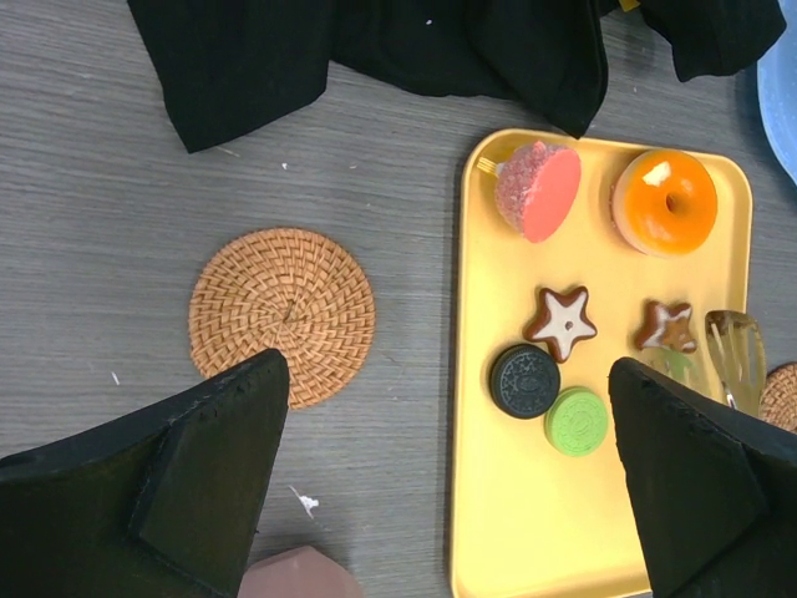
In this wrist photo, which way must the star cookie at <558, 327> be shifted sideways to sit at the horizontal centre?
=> left
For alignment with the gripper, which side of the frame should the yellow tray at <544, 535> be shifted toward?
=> left
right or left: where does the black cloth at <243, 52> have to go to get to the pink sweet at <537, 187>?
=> right
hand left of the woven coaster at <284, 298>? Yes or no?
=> no
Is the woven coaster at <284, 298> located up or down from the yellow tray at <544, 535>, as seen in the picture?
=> up
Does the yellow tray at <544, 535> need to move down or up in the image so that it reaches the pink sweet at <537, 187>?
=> up
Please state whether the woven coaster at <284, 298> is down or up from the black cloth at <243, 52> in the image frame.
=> down
